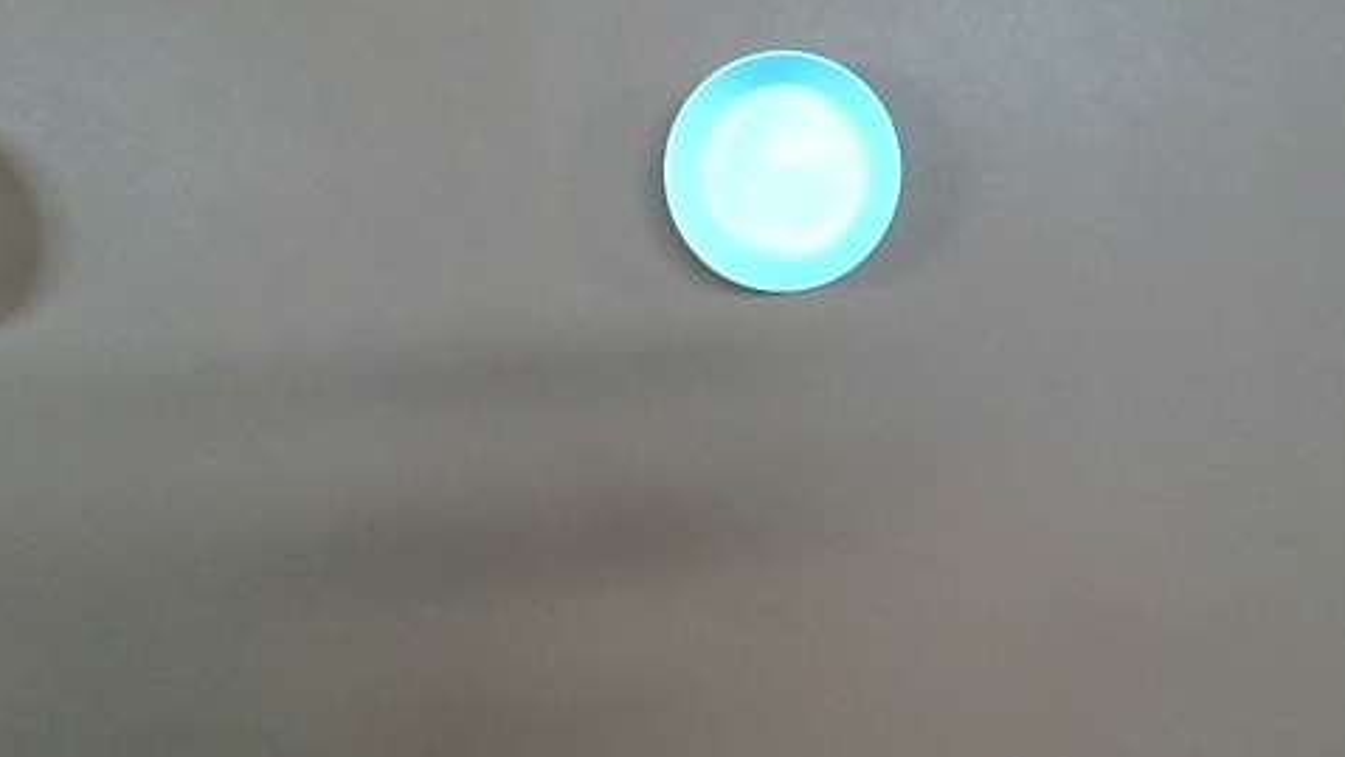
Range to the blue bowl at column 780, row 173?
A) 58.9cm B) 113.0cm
A) 58.9cm

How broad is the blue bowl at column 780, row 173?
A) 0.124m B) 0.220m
A) 0.124m

